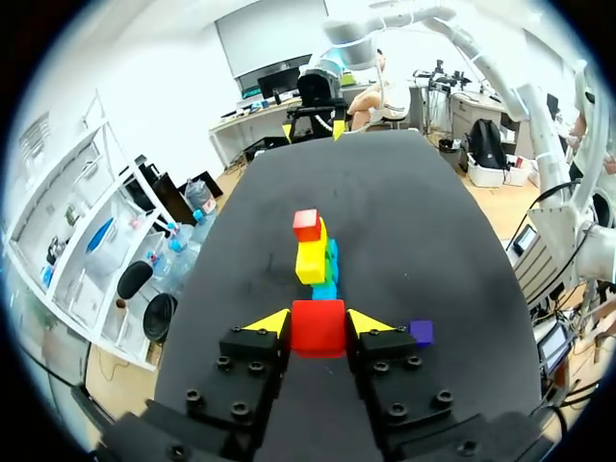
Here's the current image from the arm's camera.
The red cube at <306, 223> — how wide is it in reality in mm? Leave out the unit.
35
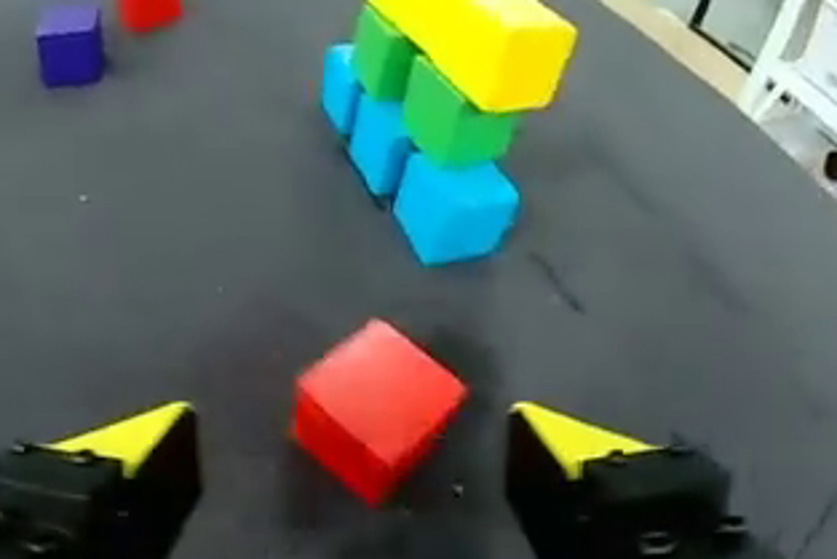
The blue cube at <453, 209> — how wide is it in reality in mm? Leave out the unit.
41
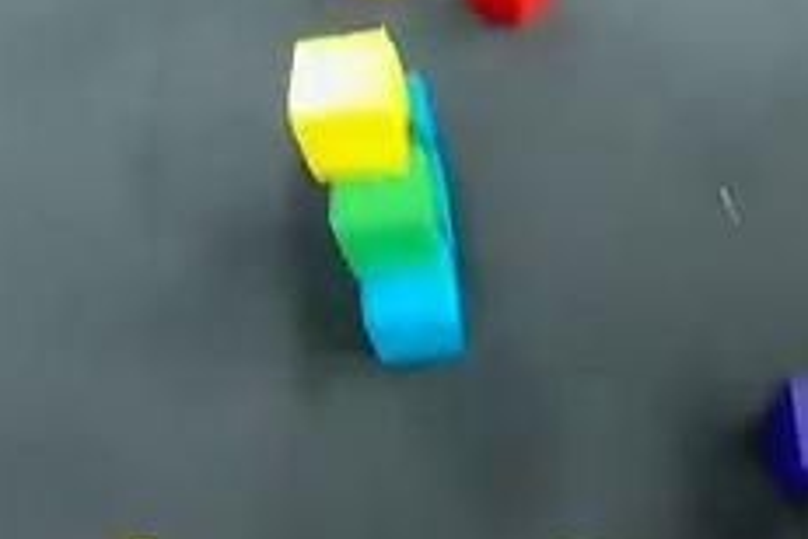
The small yellow cube at <344, 82> — how wide is it in reality in mm? Leave out the unit.
35
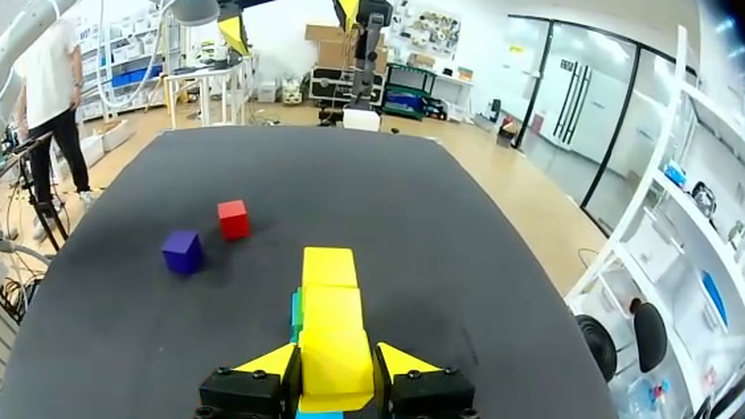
The yellow cube at <328, 267> — how wide is it in reality in mm? Leave out the unit.
29
